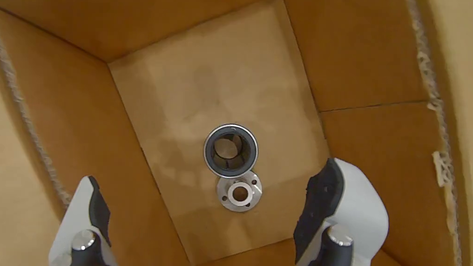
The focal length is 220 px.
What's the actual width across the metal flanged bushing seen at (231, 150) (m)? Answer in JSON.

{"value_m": 0.050}

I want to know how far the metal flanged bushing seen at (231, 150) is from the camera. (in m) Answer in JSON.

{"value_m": 0.270}

